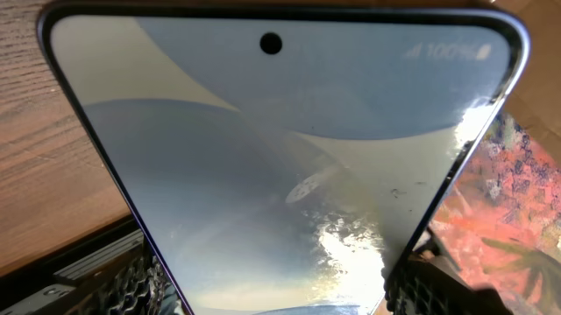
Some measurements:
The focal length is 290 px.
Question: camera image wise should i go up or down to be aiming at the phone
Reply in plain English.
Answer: Go up.

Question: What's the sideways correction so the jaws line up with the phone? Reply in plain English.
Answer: It comes to 0.2 centimeters to the right.

